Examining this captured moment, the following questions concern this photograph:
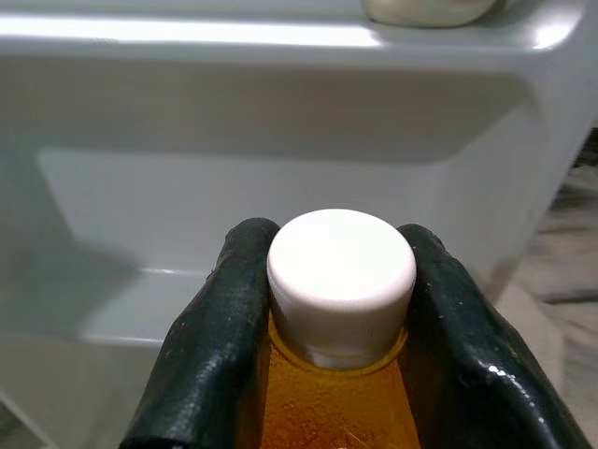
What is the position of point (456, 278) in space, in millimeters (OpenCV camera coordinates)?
(29, 10, 69)

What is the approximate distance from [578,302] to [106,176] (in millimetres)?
1268

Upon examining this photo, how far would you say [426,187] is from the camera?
0.21 m

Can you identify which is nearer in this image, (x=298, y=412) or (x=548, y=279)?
(x=298, y=412)

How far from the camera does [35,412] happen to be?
345 mm

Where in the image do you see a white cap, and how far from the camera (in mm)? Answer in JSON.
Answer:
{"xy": [341, 271], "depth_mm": 69}

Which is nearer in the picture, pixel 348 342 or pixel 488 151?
pixel 348 342

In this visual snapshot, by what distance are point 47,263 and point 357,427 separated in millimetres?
289

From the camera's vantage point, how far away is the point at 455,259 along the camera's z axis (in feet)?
0.25

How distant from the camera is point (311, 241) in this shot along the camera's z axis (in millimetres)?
75

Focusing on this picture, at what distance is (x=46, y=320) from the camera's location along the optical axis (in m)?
0.28

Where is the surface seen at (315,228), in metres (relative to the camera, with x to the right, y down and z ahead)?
(0.003, 0.002, 0.078)

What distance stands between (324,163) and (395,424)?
5.84 inches

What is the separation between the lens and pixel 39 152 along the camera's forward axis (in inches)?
8.99

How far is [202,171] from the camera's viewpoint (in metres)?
0.22

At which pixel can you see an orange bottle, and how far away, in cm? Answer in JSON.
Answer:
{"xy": [327, 407], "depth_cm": 7.9}

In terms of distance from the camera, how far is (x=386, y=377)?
0.249 ft

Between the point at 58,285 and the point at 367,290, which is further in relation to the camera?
the point at 58,285

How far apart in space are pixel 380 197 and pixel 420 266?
14.8cm
